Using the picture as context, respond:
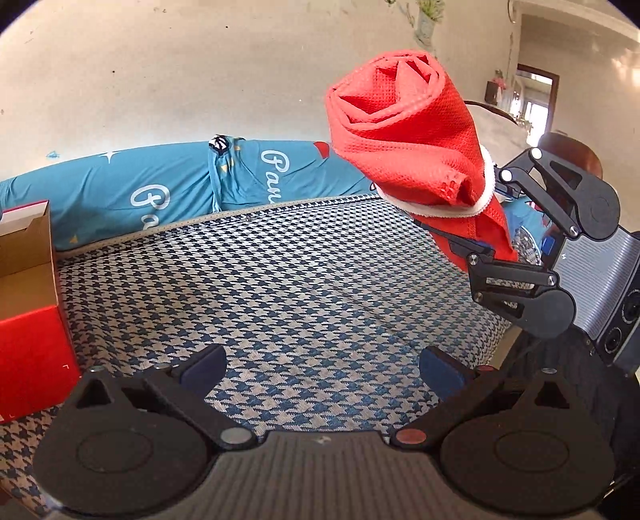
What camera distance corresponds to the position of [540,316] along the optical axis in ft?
0.53

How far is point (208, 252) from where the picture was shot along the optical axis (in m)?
0.50

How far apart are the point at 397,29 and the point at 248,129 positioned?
29.92 inches

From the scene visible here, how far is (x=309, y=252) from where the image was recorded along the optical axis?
1.859 ft

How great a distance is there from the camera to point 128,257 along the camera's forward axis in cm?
45.3

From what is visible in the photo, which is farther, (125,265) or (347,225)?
(347,225)

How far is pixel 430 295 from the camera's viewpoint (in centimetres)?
50.3

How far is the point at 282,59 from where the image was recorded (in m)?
0.64

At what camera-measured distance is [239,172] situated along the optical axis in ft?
2.09

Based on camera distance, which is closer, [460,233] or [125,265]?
[460,233]

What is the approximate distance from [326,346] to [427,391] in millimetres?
138

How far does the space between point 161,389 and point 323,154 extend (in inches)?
32.57

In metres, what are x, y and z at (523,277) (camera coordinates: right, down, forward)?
(0.126, -0.001, 0.159)

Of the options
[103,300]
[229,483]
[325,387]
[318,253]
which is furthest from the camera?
[318,253]

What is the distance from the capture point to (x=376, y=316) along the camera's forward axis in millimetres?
431

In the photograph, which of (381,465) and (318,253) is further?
(318,253)

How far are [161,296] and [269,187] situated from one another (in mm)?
412

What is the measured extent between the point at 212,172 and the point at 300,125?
0.34 metres

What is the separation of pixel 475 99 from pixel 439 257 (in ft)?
5.05

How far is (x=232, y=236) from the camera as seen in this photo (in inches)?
22.35

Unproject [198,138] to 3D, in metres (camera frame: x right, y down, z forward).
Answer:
(-0.297, -0.334, 0.614)

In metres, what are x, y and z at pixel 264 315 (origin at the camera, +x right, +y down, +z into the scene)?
(-0.079, 0.049, 0.400)

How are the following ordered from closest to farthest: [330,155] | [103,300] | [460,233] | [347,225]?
[460,233], [103,300], [347,225], [330,155]
